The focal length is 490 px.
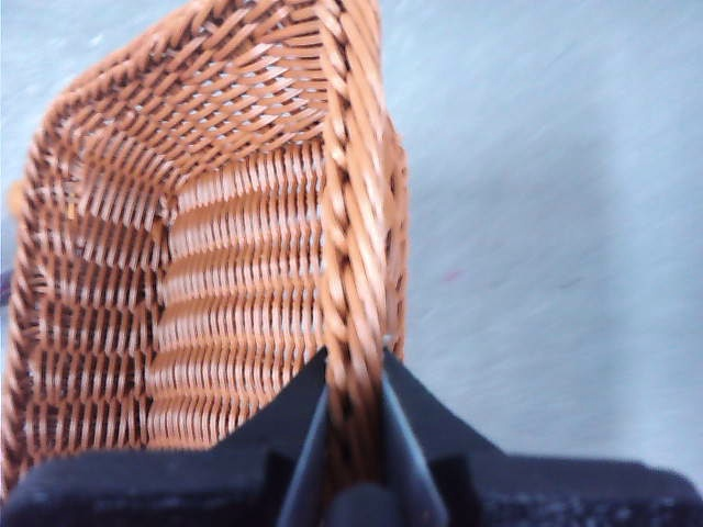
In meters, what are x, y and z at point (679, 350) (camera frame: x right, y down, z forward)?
(0.222, 0.062, 0.347)

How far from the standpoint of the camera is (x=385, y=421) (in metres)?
0.110

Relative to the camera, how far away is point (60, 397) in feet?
0.722

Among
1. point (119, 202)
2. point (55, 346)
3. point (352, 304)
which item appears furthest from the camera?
point (119, 202)

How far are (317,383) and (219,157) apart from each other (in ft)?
0.578

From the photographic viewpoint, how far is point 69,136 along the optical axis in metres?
0.240

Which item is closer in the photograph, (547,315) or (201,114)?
(201,114)

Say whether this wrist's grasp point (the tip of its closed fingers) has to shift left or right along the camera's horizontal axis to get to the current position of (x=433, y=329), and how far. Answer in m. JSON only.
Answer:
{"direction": "right", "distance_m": 0.058}

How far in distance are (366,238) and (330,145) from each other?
0.086 ft

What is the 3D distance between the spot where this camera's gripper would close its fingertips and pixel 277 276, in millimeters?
90

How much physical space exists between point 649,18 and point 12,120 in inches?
28.72

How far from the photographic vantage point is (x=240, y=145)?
24.1cm

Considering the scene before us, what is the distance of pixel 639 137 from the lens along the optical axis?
0.417 metres

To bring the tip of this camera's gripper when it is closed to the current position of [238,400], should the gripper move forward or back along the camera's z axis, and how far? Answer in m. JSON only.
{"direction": "forward", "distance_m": 0.075}

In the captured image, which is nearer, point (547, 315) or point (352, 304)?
point (352, 304)

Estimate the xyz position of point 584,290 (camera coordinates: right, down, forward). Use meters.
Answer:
(0.170, 0.022, 0.378)

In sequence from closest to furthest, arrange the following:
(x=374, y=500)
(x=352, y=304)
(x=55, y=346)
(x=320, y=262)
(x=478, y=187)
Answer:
1. (x=374, y=500)
2. (x=352, y=304)
3. (x=320, y=262)
4. (x=55, y=346)
5. (x=478, y=187)

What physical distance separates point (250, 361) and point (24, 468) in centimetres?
10.3

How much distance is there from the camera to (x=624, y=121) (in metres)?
0.426

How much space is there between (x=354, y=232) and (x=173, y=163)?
18.1 cm

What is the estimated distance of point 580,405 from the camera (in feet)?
1.139

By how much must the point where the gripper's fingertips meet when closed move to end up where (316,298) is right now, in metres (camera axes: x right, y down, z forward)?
(-0.017, -0.011, 0.065)

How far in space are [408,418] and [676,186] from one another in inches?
15.59

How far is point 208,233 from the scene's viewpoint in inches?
9.83

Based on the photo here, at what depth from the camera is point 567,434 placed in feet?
1.120

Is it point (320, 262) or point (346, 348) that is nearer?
point (346, 348)

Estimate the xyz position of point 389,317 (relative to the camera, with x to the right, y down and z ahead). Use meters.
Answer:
(0.008, 0.016, 0.144)
